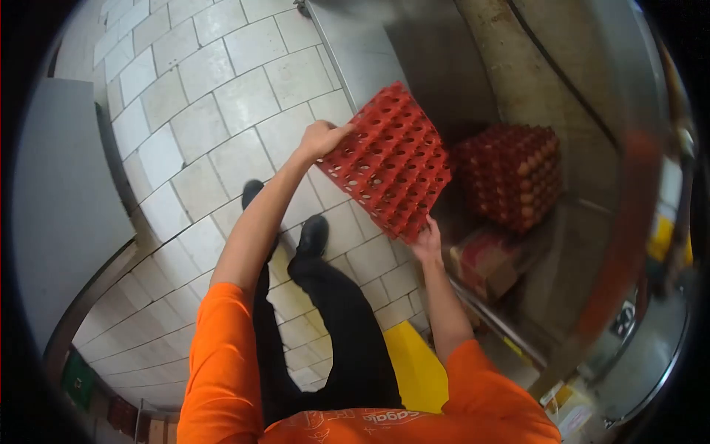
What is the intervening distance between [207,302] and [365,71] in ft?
2.279

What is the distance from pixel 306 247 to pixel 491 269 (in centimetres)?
77.8

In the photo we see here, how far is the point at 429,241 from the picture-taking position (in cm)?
54.2

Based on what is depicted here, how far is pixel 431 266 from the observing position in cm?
50.2

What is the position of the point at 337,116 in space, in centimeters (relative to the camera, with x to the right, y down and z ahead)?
(-9.1, -36.8, 77.4)

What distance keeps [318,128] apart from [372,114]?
13.5 cm

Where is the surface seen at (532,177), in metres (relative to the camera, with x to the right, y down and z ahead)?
(0.493, -0.115, 0.517)

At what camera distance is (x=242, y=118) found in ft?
2.179

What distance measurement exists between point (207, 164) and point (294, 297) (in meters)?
0.686

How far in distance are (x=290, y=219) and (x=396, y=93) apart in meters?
0.590

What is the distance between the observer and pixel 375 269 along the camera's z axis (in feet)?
3.412

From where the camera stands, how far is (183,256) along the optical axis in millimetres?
725

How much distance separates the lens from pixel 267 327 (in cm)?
43.3

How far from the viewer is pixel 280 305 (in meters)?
0.958

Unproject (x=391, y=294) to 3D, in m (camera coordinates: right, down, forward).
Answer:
(0.155, 0.404, 1.138)

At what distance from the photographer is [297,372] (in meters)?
1.117

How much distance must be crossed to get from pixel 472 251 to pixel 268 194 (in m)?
0.847

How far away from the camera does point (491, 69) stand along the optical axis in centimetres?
72.7
